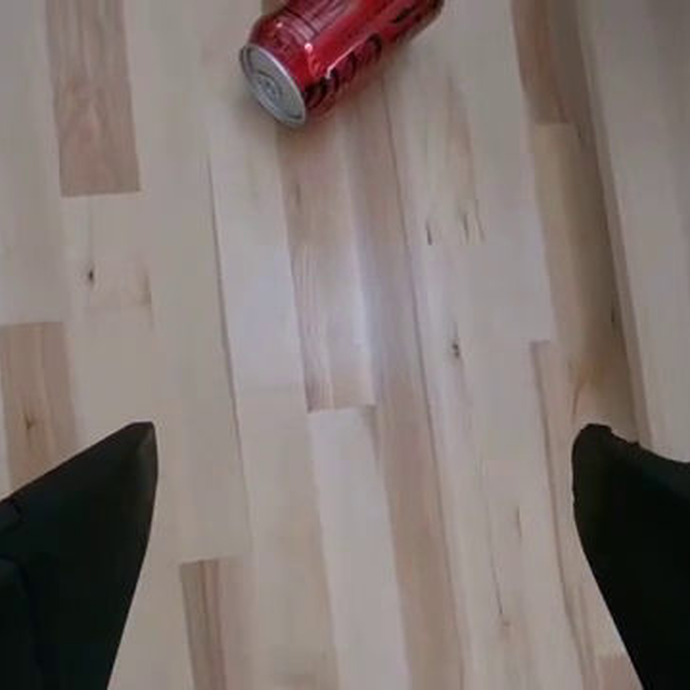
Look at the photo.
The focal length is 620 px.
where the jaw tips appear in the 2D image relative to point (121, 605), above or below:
Above.
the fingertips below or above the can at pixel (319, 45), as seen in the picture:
Below.
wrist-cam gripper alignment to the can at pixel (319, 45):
7 mm left, then 92 mm up.
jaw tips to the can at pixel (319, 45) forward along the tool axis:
280 mm.
